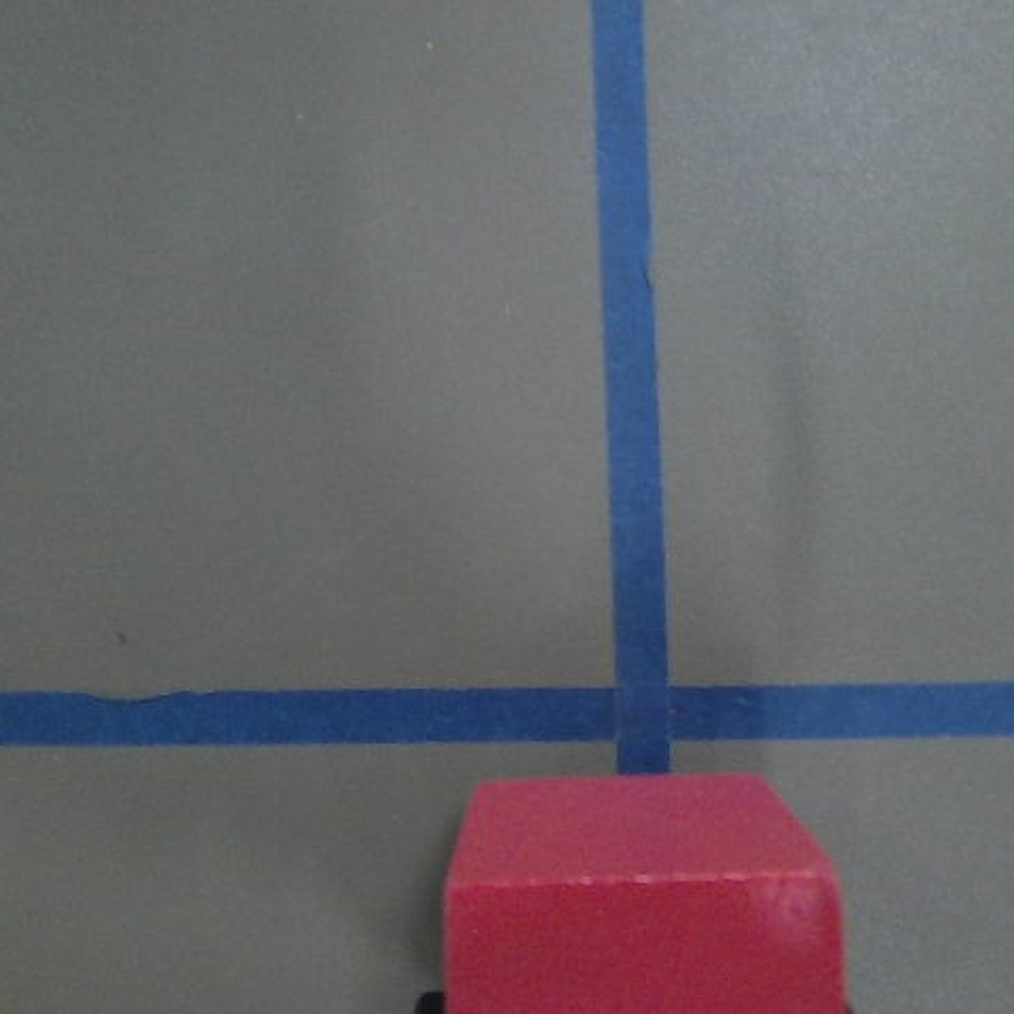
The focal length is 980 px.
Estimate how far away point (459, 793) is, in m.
0.183
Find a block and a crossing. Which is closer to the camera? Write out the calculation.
Block: at (643, 888), depth ~ 12.5 cm
Crossing: at (622, 715), depth ~ 18.4 cm
Depths: 12.5 < 18.4
Closer to the camera: block
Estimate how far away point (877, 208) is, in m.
0.190
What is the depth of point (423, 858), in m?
0.182
